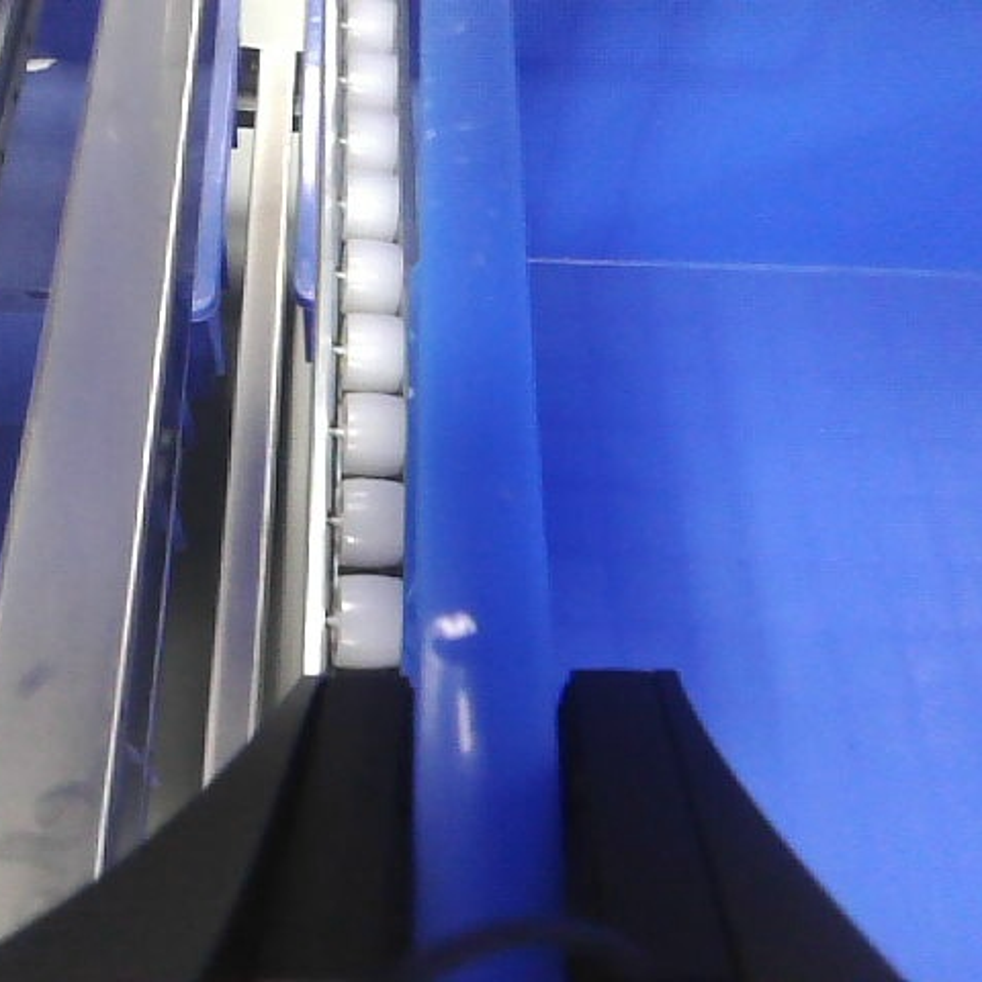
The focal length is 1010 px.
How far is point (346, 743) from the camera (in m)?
0.099
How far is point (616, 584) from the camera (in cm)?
30.0
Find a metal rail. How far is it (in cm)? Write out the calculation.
Location: (103, 514)
Opposite edges: (17, 476), (144, 498)
Span in pixels = √((144 - 17)² + (498 - 476)²) = 129 px
Physical span ≈ 3.8 cm
Distance = focal length · physical span / span in pixels = 1010 · 3.8 / 129 = 29.8 cm
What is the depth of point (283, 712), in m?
0.102
